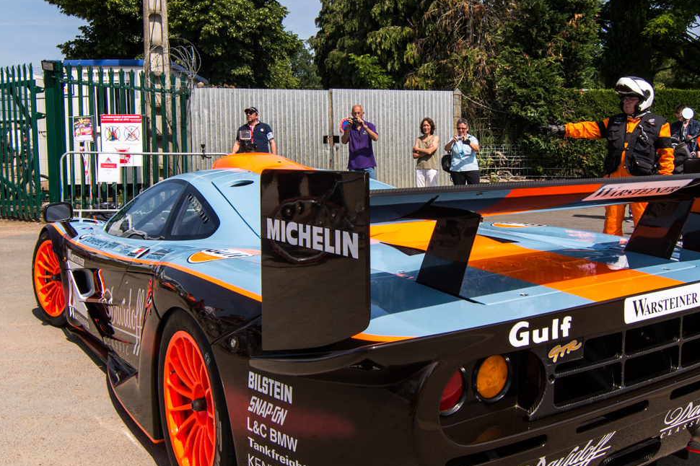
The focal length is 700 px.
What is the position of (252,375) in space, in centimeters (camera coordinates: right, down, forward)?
(-28, 41, 204)

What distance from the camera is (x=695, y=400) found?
230cm

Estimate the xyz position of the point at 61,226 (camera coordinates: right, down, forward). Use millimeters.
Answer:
(-1905, -50, 4682)

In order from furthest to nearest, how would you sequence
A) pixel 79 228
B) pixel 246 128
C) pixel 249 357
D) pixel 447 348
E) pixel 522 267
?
pixel 246 128 > pixel 79 228 > pixel 522 267 > pixel 249 357 > pixel 447 348

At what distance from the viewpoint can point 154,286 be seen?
2798 millimetres

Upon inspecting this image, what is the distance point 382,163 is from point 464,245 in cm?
1260

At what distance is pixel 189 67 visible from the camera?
15.1 metres

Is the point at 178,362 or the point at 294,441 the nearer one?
the point at 294,441

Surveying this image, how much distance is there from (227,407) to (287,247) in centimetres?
68

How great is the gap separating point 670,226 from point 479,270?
2.87 feet

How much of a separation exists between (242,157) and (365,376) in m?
2.92

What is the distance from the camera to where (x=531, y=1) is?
15911mm

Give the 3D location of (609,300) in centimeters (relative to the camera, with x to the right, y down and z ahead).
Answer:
(74, 19, 198)

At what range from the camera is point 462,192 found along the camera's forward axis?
1.73m

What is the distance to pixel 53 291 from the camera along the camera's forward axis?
4.99m

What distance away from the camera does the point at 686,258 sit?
107 inches

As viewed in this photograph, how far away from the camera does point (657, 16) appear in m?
24.9

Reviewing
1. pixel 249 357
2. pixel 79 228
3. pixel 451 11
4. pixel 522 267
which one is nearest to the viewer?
pixel 249 357

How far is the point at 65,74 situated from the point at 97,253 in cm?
785

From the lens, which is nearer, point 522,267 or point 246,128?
point 522,267

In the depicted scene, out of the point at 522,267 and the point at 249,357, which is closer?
the point at 249,357

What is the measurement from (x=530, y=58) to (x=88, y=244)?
46.0 ft

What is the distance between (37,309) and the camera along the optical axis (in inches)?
213
